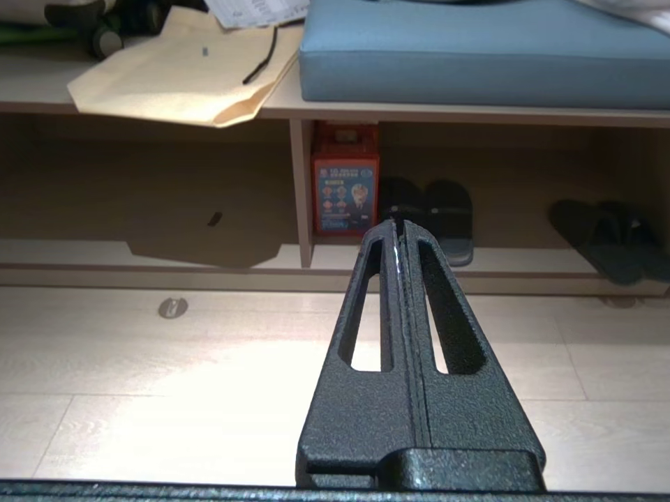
What does the slippers measure lengthwise?
Answer: Roughly 26.5 cm
